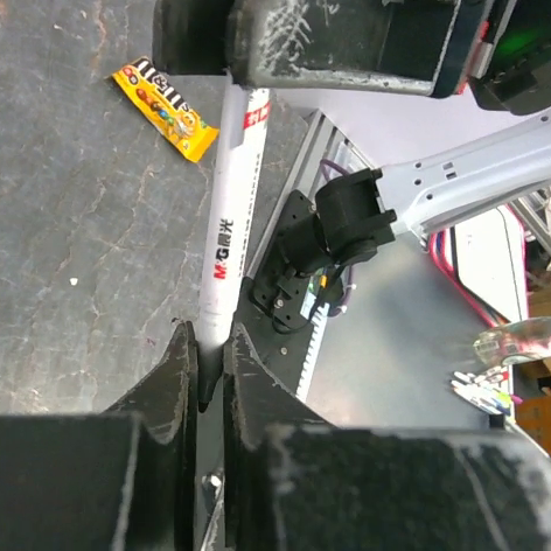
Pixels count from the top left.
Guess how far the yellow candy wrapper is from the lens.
51.1 cm

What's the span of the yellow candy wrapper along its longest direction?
12.8 cm

